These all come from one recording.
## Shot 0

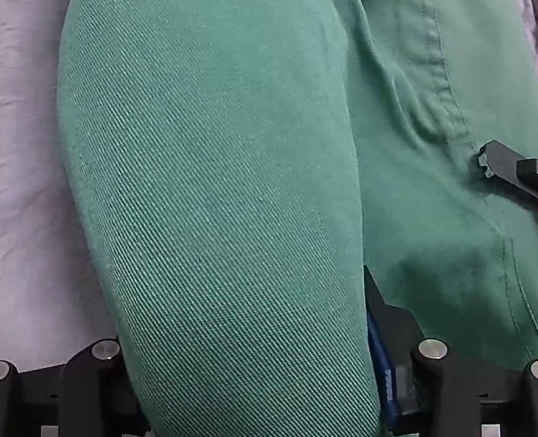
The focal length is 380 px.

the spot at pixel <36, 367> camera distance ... 15.9 centimetres
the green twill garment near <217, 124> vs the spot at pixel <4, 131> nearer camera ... the green twill garment near <217, 124>
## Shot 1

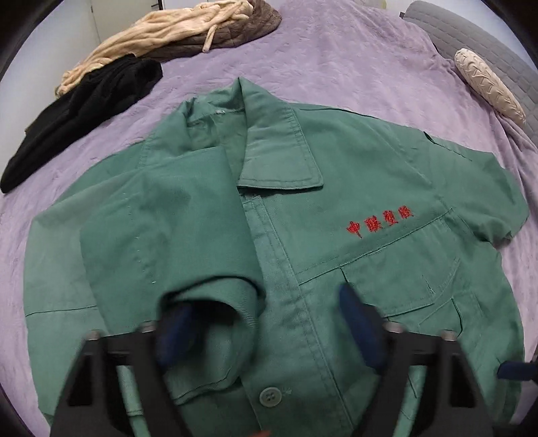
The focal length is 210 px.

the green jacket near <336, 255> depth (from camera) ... 15.3 centimetres
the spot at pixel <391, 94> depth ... 30.9 centimetres
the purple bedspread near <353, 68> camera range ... 35.2 centimetres
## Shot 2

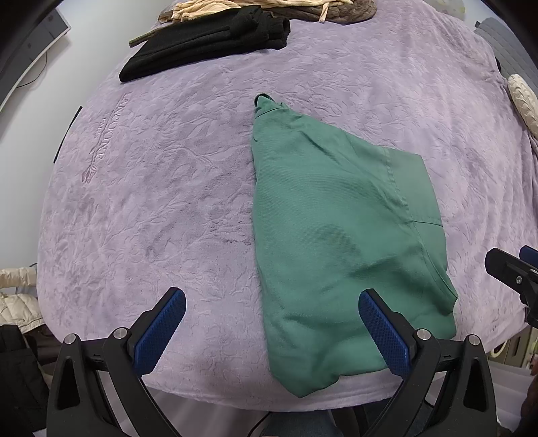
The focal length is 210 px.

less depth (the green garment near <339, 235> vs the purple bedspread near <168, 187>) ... the green garment
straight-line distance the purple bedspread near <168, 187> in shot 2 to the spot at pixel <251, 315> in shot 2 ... 20.0 centimetres
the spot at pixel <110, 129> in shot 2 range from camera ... 29.8 centimetres
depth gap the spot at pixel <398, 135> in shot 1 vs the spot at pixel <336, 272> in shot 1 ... 7.5 centimetres
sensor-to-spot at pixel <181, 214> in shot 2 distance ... 25.0 centimetres
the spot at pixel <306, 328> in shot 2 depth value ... 17.0 centimetres
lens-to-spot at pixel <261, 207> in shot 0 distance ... 8.3 centimetres
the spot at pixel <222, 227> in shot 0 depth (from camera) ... 7.9 centimetres
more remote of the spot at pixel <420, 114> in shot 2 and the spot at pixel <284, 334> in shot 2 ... the spot at pixel <420, 114> in shot 2
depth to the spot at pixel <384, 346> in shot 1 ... 6.1 centimetres
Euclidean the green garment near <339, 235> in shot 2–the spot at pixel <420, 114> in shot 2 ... 33.6 centimetres
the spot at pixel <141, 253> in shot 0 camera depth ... 7.6 centimetres
